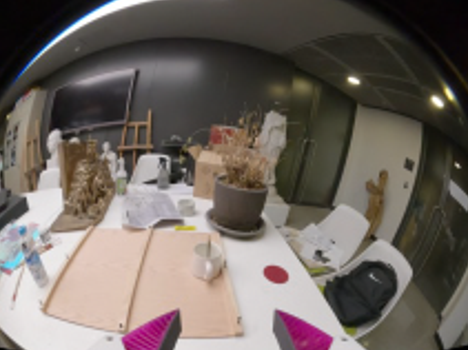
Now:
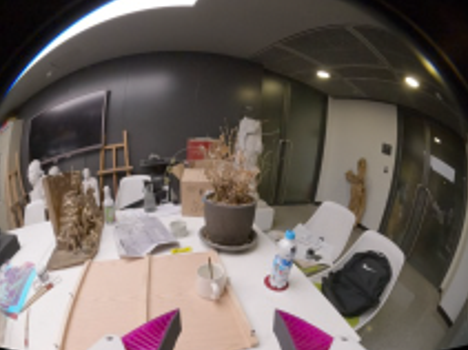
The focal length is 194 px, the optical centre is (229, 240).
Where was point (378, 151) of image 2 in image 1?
[400, 165]
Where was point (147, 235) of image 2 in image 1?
[154, 210]
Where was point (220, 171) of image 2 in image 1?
[236, 155]
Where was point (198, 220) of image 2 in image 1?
[208, 202]
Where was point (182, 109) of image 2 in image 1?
[210, 96]
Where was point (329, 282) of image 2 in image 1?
[333, 286]
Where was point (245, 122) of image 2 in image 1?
[271, 116]
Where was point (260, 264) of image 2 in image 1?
[263, 254]
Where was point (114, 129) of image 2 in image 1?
[139, 108]
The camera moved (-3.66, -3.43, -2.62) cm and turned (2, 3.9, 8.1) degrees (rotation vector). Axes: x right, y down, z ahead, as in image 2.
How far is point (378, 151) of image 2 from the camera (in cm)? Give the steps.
Same point in image 1: (400, 165)
Lens distortion: too large to triangulate
Depth by eye ≈ 244.7 cm
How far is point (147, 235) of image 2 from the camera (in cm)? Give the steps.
Same point in image 1: (154, 210)
Lens distortion: too large to triangulate
Depth by eye ≈ 87.0 cm
